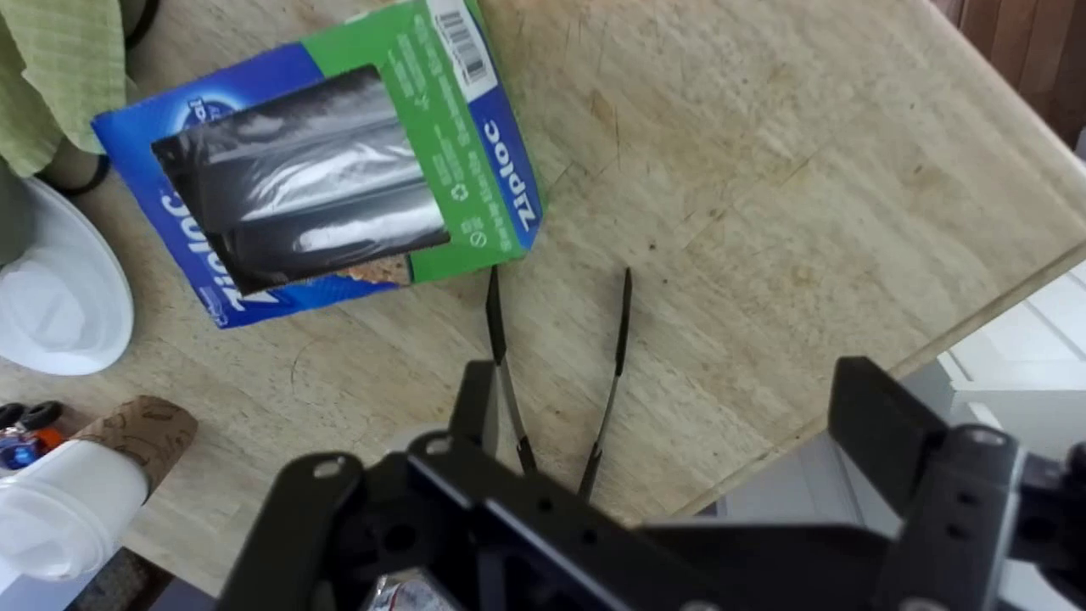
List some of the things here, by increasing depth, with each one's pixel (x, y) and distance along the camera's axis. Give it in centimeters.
blue green Ziploc box: [382, 149]; 29.3 cm
black plastic package: [326, 177]; 30.5 cm
green checkered cloth: [62, 62]; 33.6 cm
white paper cup: [64, 514]; 41.6 cm
white plate: [62, 233]; 42.4 cm
orange plastic object: [50, 437]; 52.5 cm

